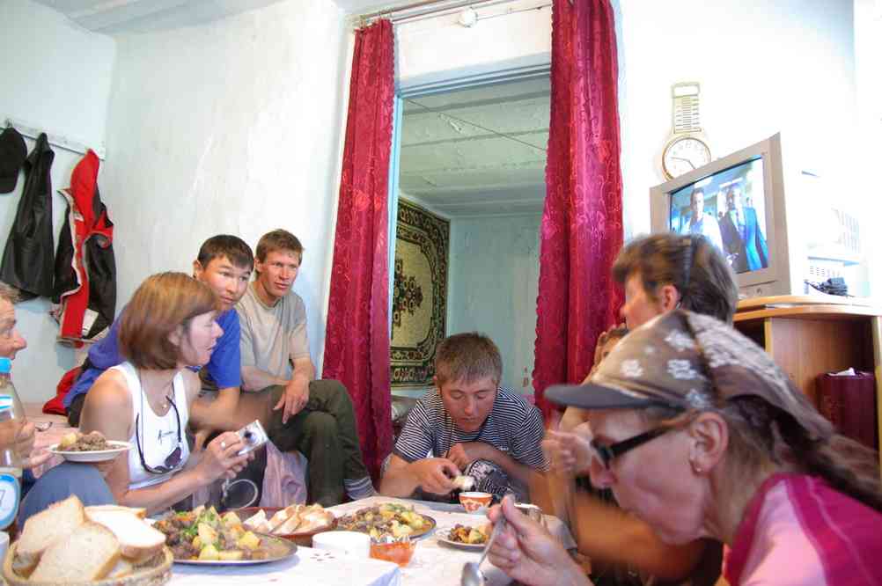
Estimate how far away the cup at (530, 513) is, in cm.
157.3
